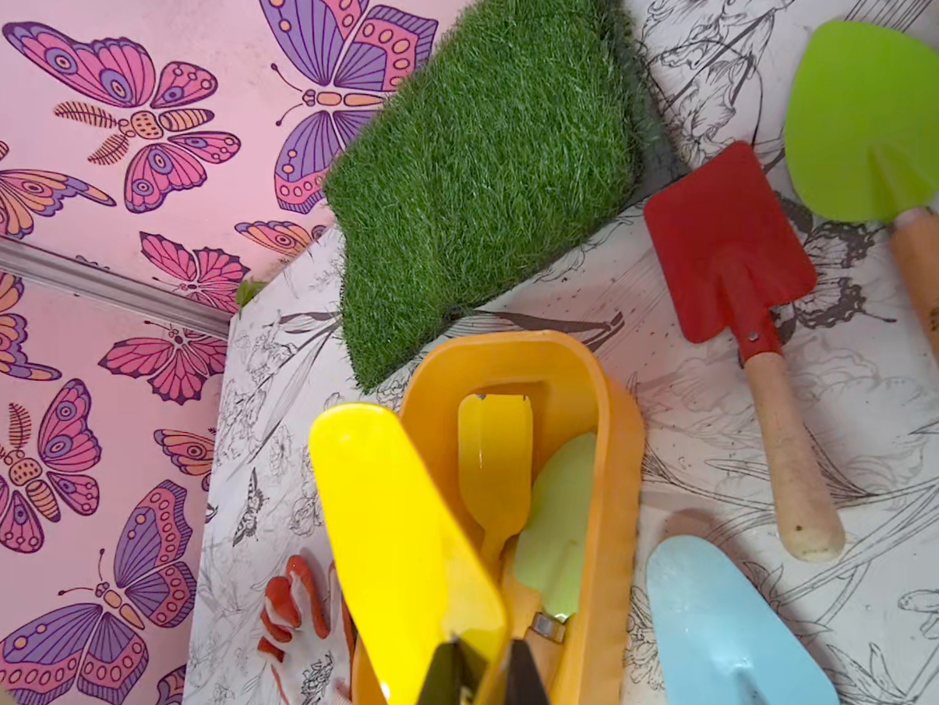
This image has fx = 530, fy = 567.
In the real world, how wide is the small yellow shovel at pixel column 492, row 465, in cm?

It's about 5.0 cm across.

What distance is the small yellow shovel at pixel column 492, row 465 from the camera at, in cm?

Somewhere near 35.2 cm.

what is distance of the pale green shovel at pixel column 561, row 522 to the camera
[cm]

31.8 cm.

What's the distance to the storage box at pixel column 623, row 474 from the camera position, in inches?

Depth: 10.5 in.

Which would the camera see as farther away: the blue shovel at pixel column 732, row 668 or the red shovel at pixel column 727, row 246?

The red shovel lies farther out.

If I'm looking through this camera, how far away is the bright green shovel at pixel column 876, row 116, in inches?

Depth: 9.8 in.

